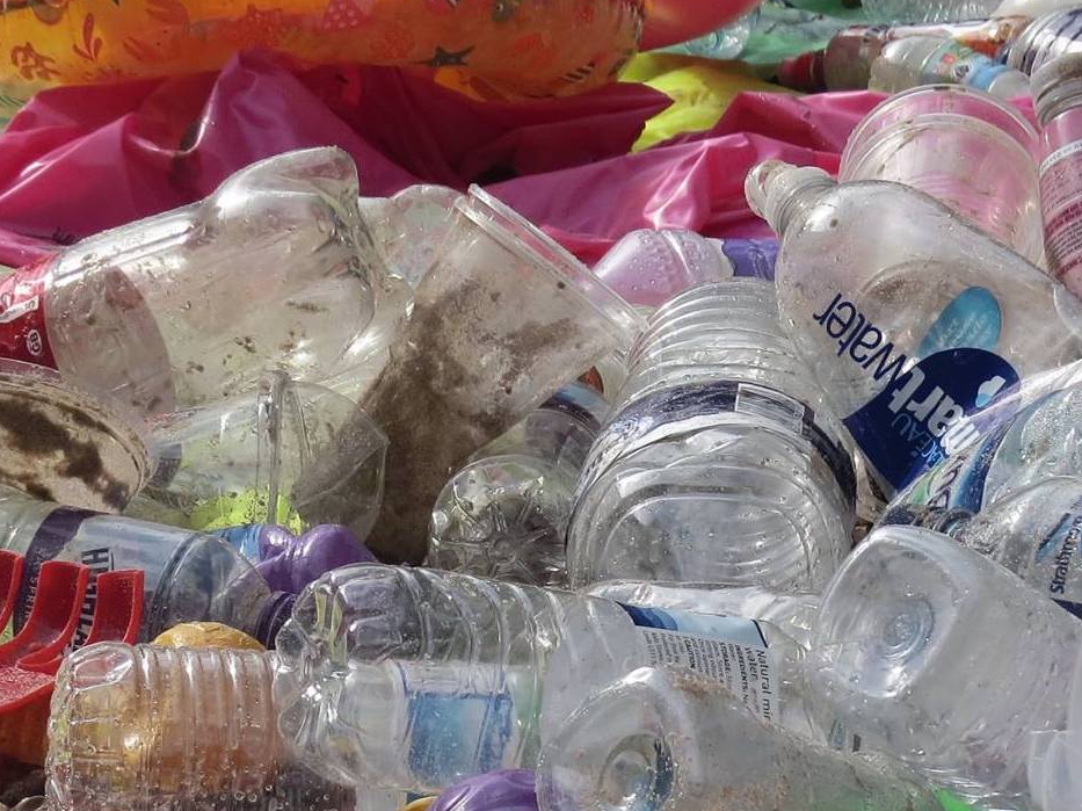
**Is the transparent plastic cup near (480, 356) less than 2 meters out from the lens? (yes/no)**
Yes.

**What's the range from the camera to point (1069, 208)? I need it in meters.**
1.197 meters.

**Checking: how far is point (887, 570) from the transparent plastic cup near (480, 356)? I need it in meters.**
0.325 meters.

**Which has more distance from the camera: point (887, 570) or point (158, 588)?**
Point (158, 588).

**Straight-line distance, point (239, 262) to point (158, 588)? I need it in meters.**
0.181 meters.

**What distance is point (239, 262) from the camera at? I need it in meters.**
1.151 meters.

